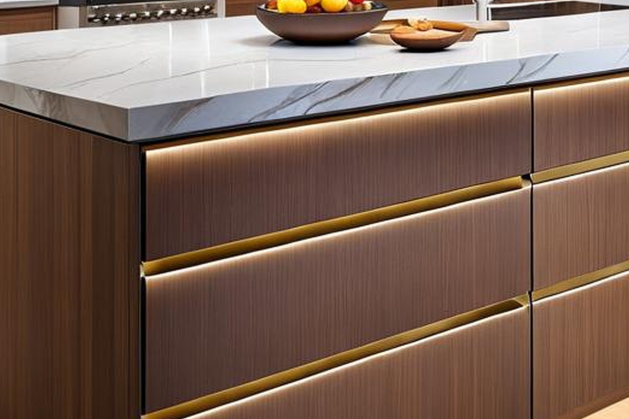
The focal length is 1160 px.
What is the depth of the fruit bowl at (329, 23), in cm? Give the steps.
Endpoints: (256, 16), (385, 15)
True size ~ 33.4 cm
Size in the image = sqrt((385 - 256)**2 + (16 - 15)**2) = 129 px
Depth = focal length * true size / size in the image = 1160 * 33.4 / 129 = 300.3 cm
